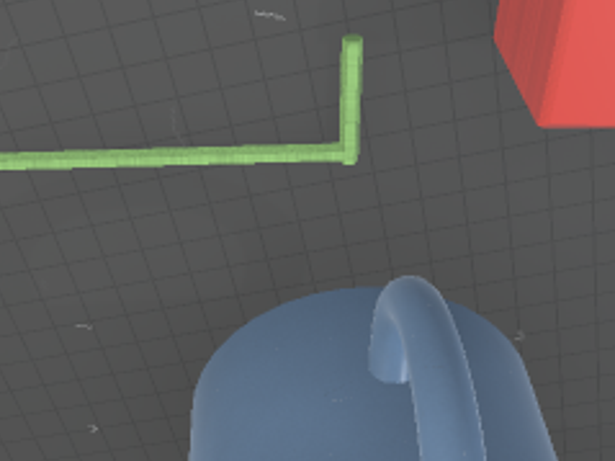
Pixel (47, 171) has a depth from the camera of 20.5 centimeters.
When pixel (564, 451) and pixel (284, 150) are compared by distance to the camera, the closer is pixel (284, 150).
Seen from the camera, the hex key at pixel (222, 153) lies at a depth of 20.1 centimeters.
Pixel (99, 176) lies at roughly 20.7 centimeters from the camera.
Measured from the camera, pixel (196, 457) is 22.4 centimeters away.
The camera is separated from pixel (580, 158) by 21.1 centimeters.
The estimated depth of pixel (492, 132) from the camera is 20.6 centimeters.
